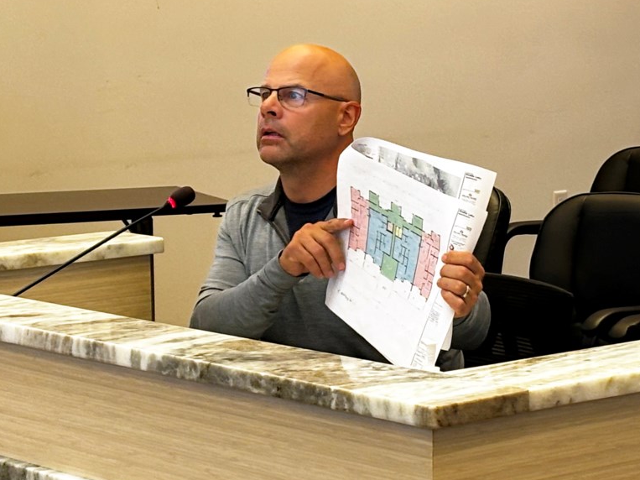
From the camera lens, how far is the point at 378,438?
2087 mm

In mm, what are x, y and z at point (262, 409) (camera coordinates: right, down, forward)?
(-66, 196, 2276)

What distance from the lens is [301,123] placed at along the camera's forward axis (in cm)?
348

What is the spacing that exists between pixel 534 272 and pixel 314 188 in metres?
2.00

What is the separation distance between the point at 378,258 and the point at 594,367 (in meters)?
0.57

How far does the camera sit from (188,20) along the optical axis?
26.3 feet

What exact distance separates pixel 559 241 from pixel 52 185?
2869mm

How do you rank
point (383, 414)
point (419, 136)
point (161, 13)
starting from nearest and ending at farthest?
point (383, 414), point (161, 13), point (419, 136)

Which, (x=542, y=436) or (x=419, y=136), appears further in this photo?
(x=419, y=136)

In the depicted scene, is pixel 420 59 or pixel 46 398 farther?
pixel 420 59

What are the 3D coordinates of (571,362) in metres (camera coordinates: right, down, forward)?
(0.30, 0.15, 2.36)

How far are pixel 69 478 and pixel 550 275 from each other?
293 centimetres

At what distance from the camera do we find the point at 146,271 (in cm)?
439

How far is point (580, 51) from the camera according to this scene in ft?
34.0

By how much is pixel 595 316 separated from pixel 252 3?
3.75 meters

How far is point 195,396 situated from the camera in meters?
2.40

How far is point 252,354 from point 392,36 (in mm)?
6731

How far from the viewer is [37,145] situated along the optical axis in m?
7.60

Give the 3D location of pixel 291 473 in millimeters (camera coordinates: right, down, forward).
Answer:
(-33, 268, 2247)

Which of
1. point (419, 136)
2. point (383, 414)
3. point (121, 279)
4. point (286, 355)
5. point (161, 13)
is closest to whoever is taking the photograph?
point (383, 414)

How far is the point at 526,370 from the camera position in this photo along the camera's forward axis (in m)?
2.29

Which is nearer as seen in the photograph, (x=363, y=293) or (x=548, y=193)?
(x=363, y=293)

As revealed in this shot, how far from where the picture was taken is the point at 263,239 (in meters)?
3.68
